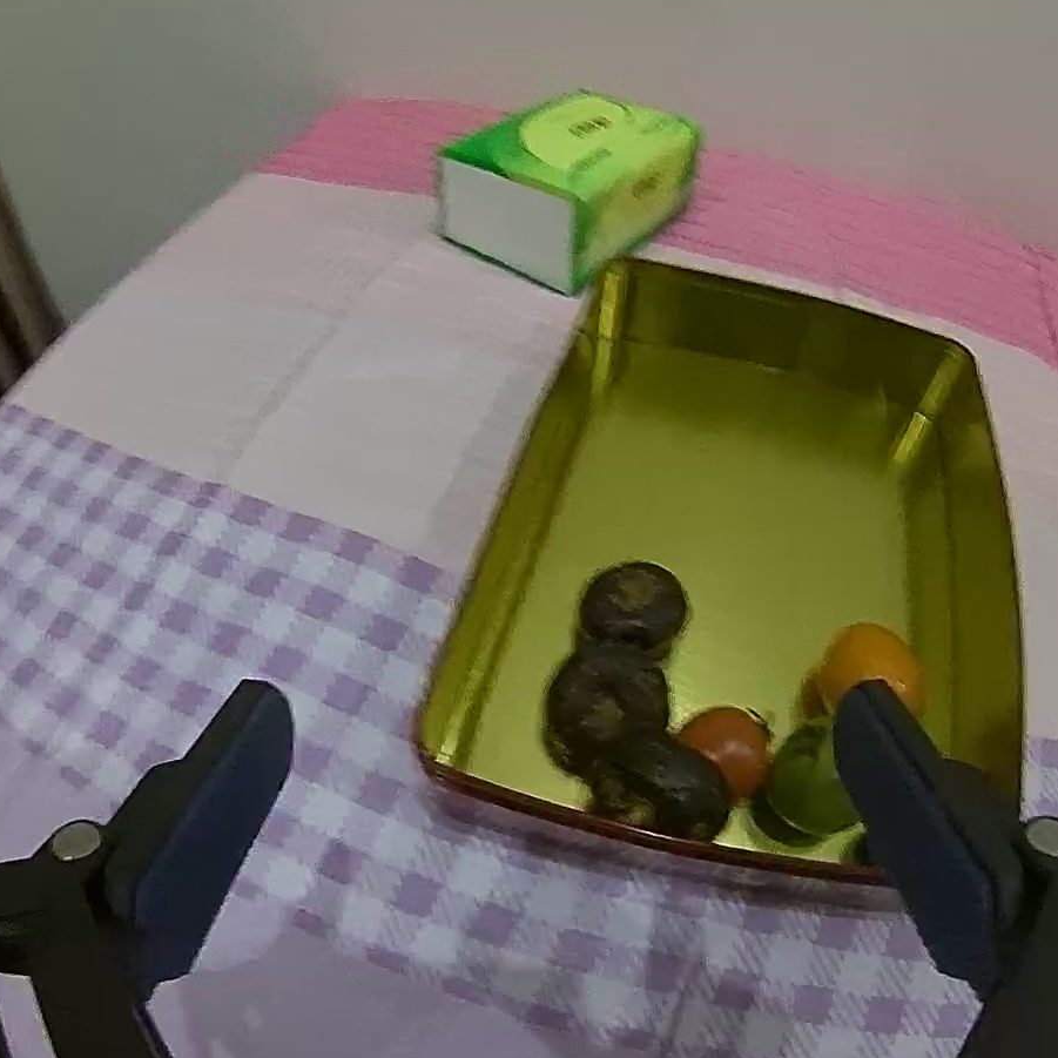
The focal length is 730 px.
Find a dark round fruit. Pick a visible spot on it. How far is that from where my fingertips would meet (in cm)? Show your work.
Where the fingertips would meet: pixel (563, 677), depth: about 13.1 cm
Dark round fruit: pixel (629, 602), depth: about 23.4 cm
Forward = object depth - fingertip depth = 23.4 - 13.1 = 10.3 cm
Right of the fingertips: about 2.2 cm
Down from the fingertips: about 0.2 cm
Total distance = sqrt(forward^2 + right^2 + down^2) = sqrt(10.3^2 + 2.2^2 + 0.2^2) = 10.5 cm
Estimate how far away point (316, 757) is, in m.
0.217
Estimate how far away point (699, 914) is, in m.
0.191
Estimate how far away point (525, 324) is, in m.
0.356
